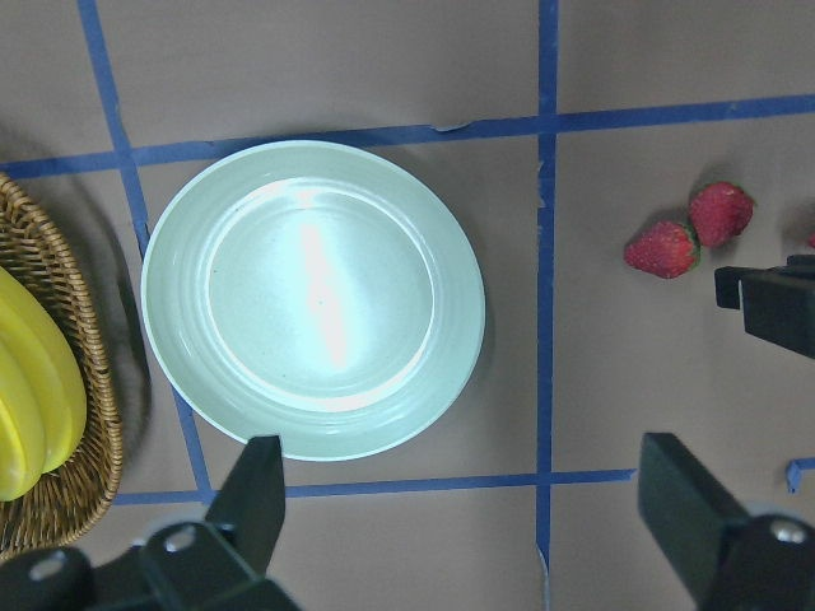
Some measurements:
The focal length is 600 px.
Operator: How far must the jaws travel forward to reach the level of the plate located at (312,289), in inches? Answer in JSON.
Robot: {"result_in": 7.9}
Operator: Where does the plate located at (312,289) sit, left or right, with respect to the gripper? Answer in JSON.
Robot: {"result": "left"}
